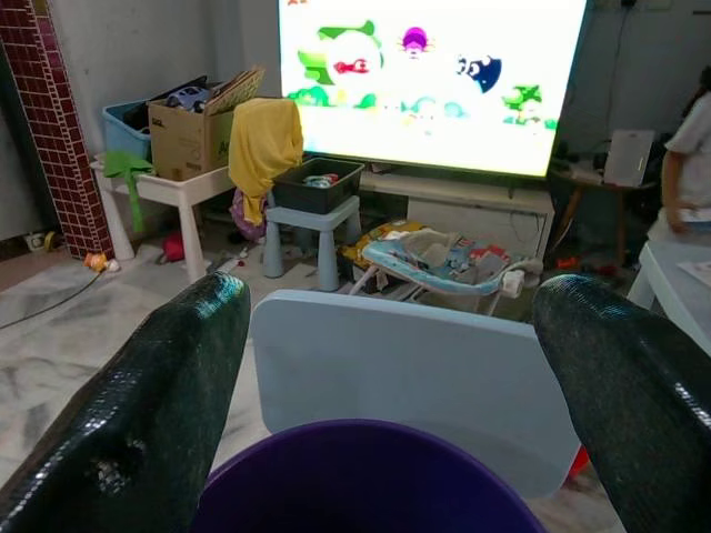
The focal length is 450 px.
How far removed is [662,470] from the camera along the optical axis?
0.211ft

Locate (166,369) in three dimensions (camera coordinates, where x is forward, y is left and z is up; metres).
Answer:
(0.064, 0.027, -0.015)

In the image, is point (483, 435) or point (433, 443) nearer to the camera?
point (433, 443)

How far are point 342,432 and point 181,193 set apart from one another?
4.385 ft

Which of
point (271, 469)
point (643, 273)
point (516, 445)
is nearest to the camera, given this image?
point (271, 469)

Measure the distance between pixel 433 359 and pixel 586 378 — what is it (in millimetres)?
377

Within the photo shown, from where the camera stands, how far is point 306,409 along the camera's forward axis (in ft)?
1.683

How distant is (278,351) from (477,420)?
0.728 ft

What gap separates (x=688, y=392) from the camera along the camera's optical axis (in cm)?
6.1

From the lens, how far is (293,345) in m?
0.491

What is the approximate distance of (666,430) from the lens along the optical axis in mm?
63

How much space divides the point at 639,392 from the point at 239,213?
1.619 meters

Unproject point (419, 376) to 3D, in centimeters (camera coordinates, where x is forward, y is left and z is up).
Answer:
(46.1, -6.6, -11.7)

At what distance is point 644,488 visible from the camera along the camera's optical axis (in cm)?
6.8

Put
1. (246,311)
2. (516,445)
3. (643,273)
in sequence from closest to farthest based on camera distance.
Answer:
(246,311)
(516,445)
(643,273)

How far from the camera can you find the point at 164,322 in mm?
73

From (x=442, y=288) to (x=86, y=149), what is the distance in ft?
4.657

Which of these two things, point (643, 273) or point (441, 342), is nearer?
point (441, 342)

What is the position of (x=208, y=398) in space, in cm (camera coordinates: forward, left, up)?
(7.4, 2.4, -2.2)

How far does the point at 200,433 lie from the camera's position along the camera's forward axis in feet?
0.234

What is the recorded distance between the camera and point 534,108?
1.671 metres

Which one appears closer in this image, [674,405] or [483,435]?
[674,405]

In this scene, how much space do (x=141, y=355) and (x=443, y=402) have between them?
43.6 cm
